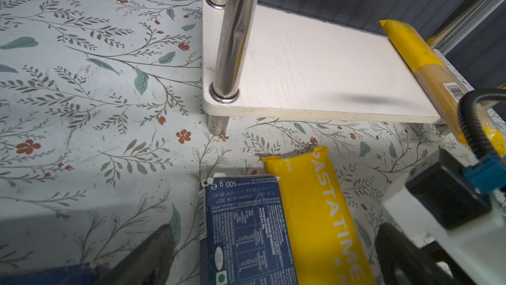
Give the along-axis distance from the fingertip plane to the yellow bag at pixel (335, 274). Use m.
0.043 meters

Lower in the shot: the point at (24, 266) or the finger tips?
the point at (24, 266)

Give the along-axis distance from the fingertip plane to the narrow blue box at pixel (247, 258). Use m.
0.037 meters

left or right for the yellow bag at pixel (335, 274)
right

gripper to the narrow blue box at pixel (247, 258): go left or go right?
left

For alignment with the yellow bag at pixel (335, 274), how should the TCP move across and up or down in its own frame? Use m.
0.054 meters right, 0.114 meters down

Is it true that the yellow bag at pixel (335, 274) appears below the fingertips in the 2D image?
yes

